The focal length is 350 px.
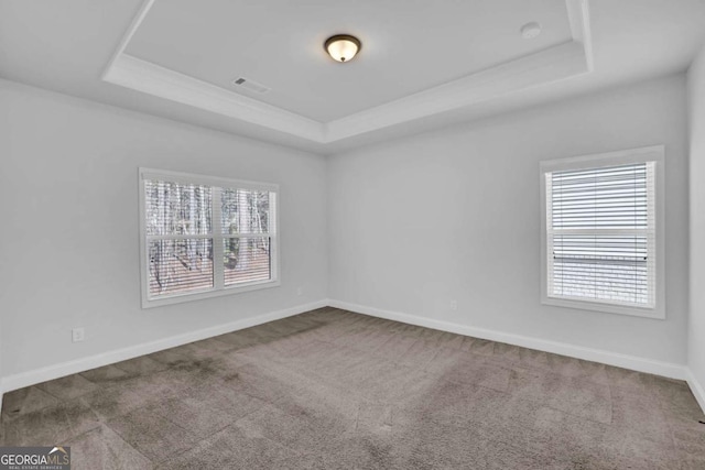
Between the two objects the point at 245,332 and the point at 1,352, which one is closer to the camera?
the point at 1,352

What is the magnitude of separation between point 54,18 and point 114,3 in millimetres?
455

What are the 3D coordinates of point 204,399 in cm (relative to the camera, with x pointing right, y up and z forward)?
(-117, -129, 273)

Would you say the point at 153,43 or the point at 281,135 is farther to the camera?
the point at 281,135

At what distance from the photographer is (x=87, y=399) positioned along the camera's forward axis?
2736 mm

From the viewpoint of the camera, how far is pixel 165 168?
3.90 m

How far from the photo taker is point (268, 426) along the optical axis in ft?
7.71

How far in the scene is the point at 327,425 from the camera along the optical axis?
2365 millimetres

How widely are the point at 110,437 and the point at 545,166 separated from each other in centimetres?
437

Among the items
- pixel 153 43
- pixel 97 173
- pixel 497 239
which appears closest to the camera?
pixel 153 43

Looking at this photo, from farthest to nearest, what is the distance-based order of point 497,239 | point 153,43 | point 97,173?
point 497,239 > point 97,173 > point 153,43

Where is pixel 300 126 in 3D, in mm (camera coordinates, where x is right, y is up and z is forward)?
(-704, 1466, 4664)

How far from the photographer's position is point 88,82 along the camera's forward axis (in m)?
3.00

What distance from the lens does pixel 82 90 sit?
10.4ft

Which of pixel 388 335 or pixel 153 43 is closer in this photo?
pixel 153 43

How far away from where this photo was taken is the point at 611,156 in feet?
10.7

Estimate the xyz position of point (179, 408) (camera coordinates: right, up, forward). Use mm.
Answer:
(-1293, -1297, 2584)

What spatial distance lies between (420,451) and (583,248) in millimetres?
2664

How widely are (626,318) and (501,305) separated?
3.73ft

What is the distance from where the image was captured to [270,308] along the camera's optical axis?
5039 mm

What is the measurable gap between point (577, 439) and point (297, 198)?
14.3 ft

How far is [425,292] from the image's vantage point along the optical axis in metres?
4.70

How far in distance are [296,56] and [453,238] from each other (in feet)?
9.03
